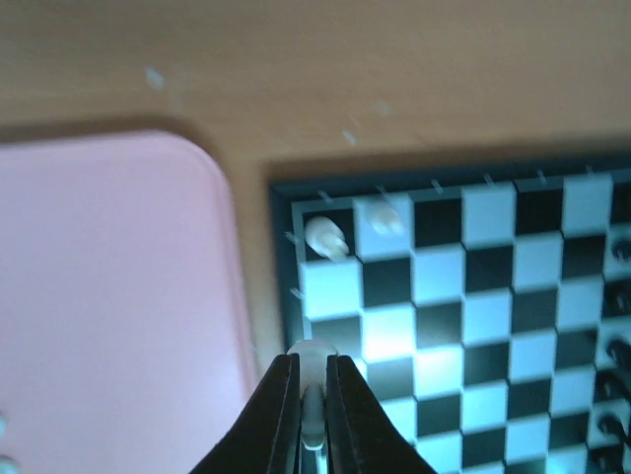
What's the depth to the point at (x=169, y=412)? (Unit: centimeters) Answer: That's 23.2 centimeters.
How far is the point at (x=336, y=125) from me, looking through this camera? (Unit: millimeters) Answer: 215 millimeters.
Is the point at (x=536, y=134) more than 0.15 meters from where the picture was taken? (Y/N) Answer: Y
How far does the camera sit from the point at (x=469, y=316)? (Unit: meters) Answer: 0.234 meters, roughly.
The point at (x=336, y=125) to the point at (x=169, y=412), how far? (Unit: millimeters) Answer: Best guess: 196 millimeters.
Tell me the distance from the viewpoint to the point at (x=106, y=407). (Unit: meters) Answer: 0.225 meters or so.
